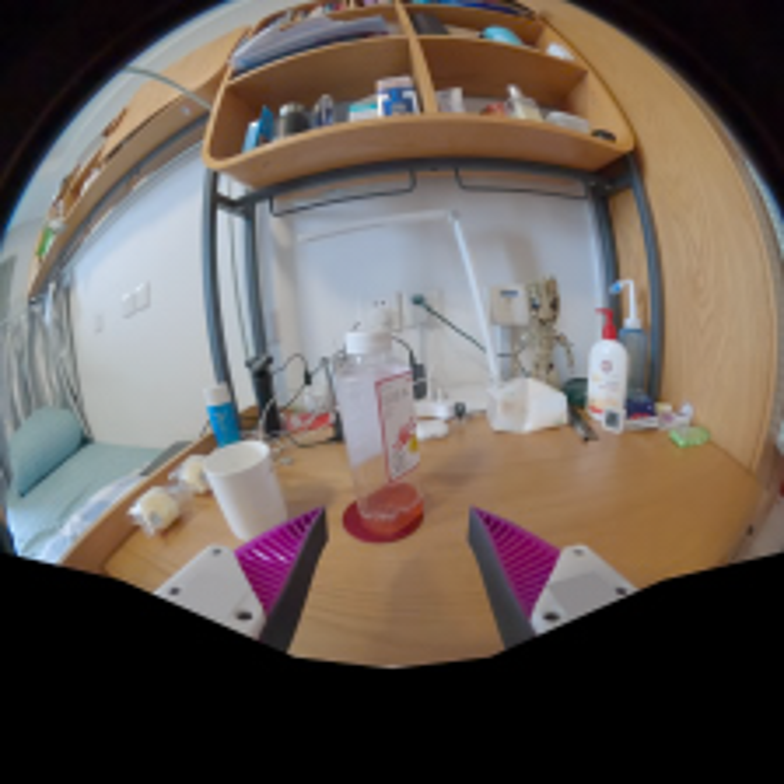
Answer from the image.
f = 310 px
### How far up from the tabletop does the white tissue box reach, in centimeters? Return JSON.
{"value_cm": 6.8}

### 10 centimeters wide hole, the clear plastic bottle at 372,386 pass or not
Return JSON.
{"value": true}

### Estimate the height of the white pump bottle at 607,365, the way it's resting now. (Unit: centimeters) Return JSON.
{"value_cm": 13.2}

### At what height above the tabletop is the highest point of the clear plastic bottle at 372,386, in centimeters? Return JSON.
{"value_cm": 18.5}

